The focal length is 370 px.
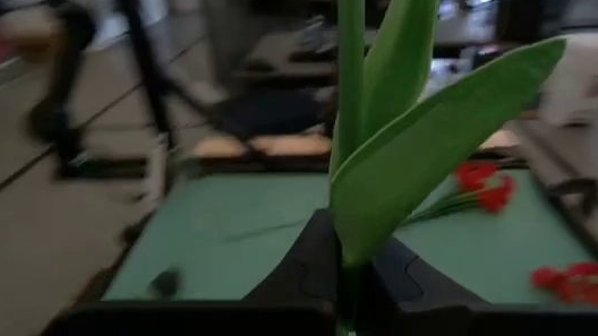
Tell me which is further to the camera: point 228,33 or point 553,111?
point 553,111

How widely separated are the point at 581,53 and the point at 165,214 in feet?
9.323

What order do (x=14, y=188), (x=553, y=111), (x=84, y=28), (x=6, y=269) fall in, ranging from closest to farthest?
1. (x=84, y=28)
2. (x=6, y=269)
3. (x=14, y=188)
4. (x=553, y=111)

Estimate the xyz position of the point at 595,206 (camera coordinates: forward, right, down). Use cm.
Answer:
(64.5, 52.9, 6.9)

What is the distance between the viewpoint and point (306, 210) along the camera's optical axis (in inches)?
26.31

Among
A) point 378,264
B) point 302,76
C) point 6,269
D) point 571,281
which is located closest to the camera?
point 378,264

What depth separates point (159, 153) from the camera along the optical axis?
73.9cm

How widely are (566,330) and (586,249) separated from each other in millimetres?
665

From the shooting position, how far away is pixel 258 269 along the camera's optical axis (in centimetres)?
56.0

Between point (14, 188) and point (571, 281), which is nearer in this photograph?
point (571, 281)

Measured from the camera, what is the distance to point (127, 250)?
2.020 ft

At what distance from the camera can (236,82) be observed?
1.217 meters

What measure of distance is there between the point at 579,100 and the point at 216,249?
115.54 inches

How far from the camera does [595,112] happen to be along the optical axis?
2.595 meters

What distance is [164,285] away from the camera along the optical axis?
52.4 cm

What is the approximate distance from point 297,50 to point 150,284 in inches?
39.48

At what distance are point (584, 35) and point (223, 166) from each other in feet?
9.494

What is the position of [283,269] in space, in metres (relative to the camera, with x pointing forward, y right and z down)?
(0.070, -0.003, 0.019)

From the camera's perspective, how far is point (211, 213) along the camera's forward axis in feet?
2.229

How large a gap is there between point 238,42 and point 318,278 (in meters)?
1.873

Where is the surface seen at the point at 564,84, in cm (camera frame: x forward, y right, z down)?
(254.3, 187.5, -59.1)

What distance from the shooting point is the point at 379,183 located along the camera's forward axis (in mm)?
83
